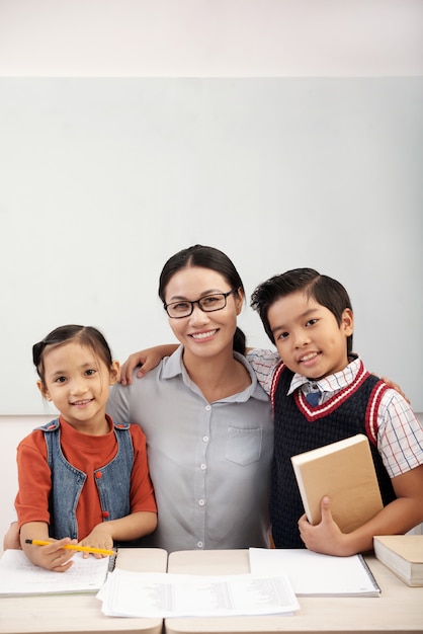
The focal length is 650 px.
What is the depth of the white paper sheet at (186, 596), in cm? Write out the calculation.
Edge pixels: (98, 593), (298, 600)
Real size ≈ 34.5 cm
Size in the image = √((298 − 98)² + (600 − 593)²) = 200 px
Depth = focal length × real size / size in the image = 650 × 34.5 / 200 = 112.1 cm
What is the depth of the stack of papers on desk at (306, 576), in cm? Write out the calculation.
Edge pixels: (250, 571), (372, 576)
Real size ≈ 23.2 cm
Size in the image = √((372 − 250)² + (576 − 571)²) = 122 px
Depth = focal length × real size / size in the image = 650 × 23.2 / 122 = 123.6 cm
